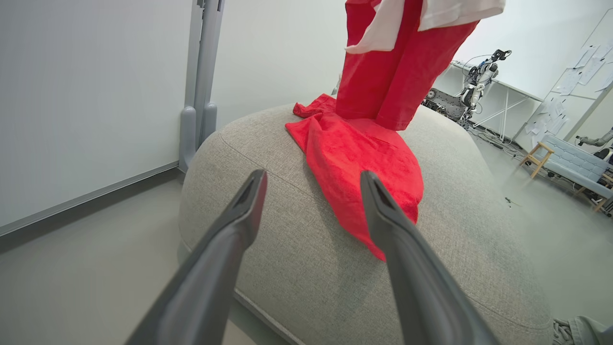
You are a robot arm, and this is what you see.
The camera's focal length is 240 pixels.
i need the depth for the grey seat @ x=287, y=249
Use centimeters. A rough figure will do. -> 29 cm
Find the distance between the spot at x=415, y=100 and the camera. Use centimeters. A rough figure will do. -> 36 cm
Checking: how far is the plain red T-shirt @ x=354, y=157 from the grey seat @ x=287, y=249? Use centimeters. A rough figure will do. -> 14 cm
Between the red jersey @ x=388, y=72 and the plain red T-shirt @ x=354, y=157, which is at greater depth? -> the red jersey
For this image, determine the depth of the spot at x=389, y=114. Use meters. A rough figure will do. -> 0.38 m
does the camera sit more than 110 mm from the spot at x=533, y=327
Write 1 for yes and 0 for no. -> 1
